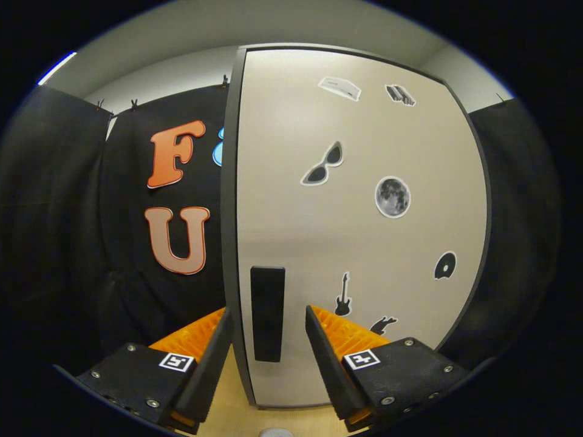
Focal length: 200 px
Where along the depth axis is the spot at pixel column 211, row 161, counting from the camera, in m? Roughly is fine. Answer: 0.70 m
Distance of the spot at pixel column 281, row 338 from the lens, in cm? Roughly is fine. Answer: 19 cm
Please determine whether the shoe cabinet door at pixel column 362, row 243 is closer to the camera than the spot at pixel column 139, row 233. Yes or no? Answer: yes
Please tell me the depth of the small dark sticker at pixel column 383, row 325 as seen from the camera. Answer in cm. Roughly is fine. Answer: 20 cm
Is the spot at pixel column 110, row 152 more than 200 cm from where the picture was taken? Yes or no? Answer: no
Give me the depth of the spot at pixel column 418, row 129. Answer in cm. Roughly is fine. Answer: 18 cm
